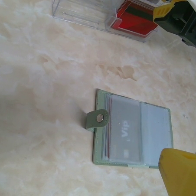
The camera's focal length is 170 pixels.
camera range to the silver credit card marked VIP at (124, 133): 9.8 inches.
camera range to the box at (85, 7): 11.5 inches.
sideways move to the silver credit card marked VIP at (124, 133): Right 2.9 inches.
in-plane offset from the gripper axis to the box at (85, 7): Right 0.7 inches, then up 3.0 inches.
